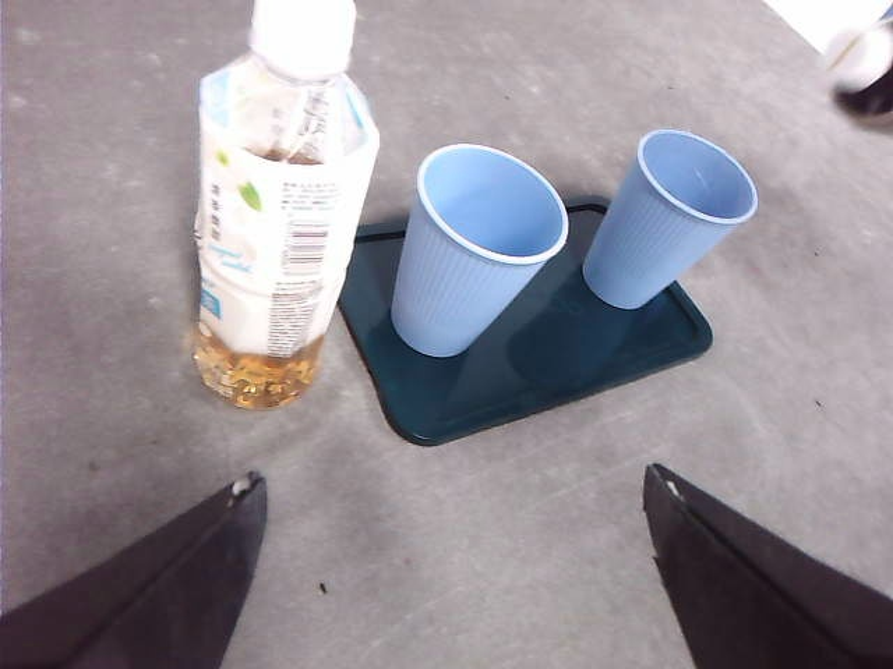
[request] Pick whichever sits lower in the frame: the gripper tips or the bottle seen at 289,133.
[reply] the gripper tips
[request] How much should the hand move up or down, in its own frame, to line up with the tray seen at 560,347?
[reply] 85 mm down
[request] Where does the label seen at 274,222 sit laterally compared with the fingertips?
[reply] 66 mm left
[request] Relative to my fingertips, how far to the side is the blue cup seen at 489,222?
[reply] 18 mm right
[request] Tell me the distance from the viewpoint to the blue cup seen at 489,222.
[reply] roughly 373 mm
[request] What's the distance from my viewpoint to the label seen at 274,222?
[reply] roughly 224 mm
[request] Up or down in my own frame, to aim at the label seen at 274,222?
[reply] up
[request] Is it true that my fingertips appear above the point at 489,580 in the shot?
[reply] yes
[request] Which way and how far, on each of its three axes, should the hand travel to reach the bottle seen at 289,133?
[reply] 57 mm left; 60 mm up; 118 mm forward
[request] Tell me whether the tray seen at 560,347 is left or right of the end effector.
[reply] right
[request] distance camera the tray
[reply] roughly 423 mm
